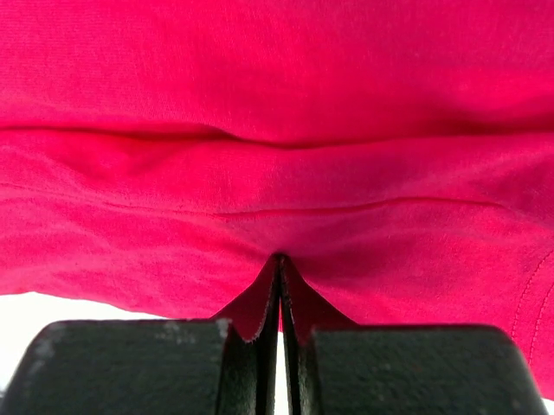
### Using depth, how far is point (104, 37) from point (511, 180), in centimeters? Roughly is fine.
12 cm.

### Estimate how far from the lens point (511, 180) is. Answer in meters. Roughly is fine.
0.10 m.

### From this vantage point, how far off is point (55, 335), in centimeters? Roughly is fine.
3 cm.

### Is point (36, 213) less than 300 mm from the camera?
Yes.

